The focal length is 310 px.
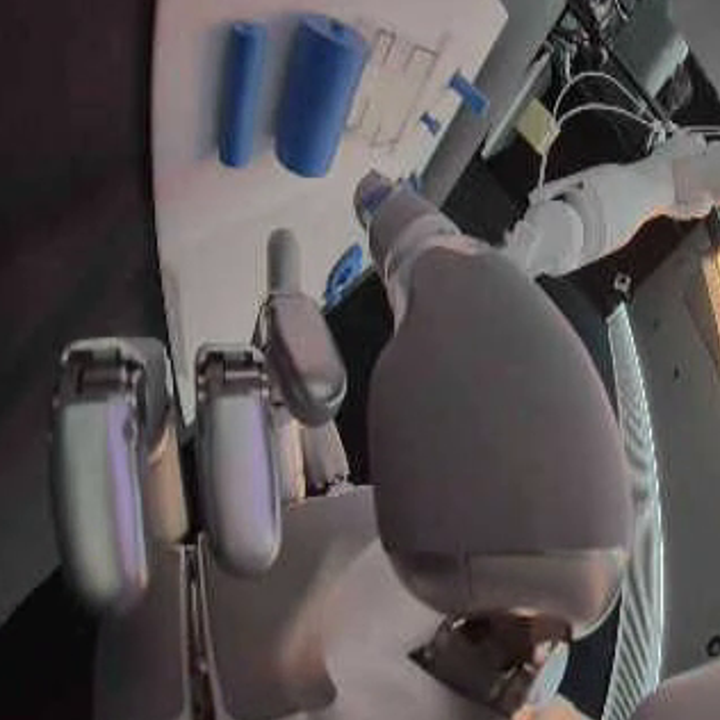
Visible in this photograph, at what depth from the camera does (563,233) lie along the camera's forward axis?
360 millimetres

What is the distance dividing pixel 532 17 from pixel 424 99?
0.318 meters

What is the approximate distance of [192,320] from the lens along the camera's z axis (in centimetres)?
19.2

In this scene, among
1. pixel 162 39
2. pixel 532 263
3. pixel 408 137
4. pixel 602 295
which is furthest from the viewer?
pixel 602 295

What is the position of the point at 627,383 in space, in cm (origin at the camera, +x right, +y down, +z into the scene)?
(209.8, 21.6, 189.3)

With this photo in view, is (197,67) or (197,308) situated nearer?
(197,67)

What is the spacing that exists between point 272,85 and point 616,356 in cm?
301.5

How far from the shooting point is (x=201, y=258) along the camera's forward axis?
0.161 meters

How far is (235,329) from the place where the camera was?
0.850 ft

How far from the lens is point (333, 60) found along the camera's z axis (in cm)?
10.1

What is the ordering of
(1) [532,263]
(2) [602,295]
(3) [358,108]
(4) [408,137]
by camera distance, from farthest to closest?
1. (2) [602,295]
2. (1) [532,263]
3. (4) [408,137]
4. (3) [358,108]

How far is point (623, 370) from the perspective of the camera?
1.992 m

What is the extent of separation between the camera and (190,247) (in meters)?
0.147

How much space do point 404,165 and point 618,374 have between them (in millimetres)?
2713

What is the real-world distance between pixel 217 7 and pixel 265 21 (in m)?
0.024

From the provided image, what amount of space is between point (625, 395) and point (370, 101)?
8.851 ft

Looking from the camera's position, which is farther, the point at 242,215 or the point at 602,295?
the point at 602,295

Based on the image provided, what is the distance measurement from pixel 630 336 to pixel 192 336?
119.93 inches

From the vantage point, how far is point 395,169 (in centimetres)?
31.0

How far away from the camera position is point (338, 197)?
25.1 centimetres

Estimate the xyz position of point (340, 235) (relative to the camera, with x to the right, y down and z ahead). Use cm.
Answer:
(-2.1, -10.7, 32.0)

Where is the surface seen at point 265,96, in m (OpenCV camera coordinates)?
(-0.045, -0.098, 0.118)

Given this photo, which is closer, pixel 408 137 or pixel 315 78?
pixel 315 78
